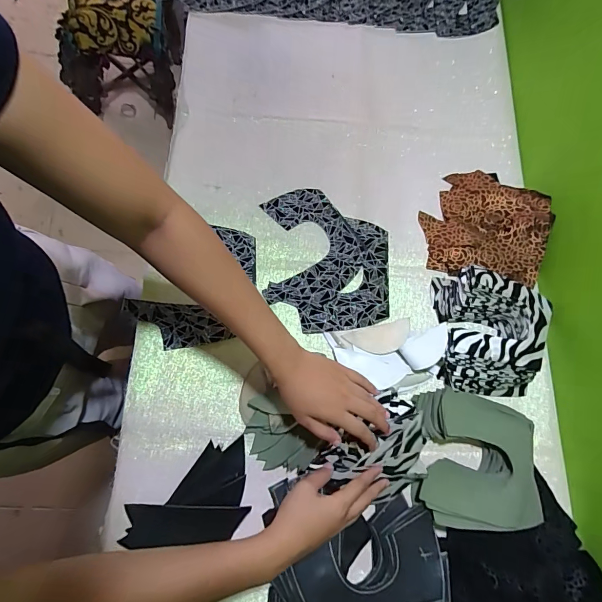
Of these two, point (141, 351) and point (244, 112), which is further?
point (244, 112)

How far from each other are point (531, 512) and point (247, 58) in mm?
843

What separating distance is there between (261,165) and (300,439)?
45.0 centimetres

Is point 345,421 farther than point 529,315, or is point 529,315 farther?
point 529,315

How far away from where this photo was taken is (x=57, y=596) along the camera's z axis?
0.916 feet

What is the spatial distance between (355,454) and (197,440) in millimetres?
207

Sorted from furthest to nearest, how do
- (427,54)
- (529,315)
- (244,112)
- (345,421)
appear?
(427,54) > (244,112) > (529,315) > (345,421)

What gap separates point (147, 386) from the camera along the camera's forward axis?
19.99 inches

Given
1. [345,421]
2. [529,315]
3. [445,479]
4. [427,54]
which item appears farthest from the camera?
[427,54]

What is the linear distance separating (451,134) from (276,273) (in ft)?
1.353

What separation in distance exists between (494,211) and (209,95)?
1.688ft

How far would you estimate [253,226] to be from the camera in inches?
23.03

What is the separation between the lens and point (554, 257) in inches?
27.47

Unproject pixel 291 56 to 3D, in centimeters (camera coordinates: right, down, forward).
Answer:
(-1.8, -45.7, 70.0)

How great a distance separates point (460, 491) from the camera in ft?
1.565

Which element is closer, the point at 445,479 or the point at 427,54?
the point at 445,479

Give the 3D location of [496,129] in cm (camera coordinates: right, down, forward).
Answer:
(35.4, -31.2, 67.8)

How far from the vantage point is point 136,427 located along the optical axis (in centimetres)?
49.3

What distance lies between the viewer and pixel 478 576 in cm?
44.5

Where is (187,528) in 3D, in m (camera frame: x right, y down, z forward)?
(-0.134, 0.267, 0.439)

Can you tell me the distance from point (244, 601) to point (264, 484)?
0.424 feet

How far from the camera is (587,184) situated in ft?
2.121

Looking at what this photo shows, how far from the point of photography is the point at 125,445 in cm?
48.2
